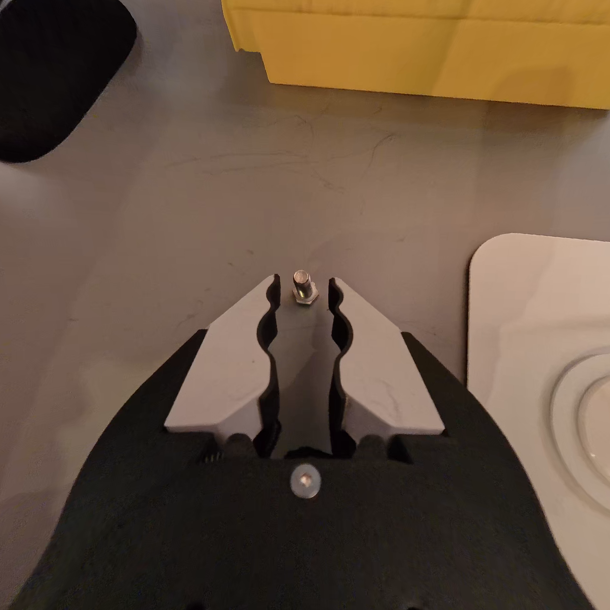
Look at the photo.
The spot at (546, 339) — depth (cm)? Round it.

The spot at (546, 339) sits about 15 cm away.

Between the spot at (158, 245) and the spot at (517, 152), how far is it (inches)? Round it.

My estimate is 11 in.

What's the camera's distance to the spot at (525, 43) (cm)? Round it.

Looks like 16 cm.

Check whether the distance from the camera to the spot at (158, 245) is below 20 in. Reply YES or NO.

YES.

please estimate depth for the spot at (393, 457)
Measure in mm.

About 65 mm from the camera.

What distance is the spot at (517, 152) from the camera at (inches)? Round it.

Close to 7 in.

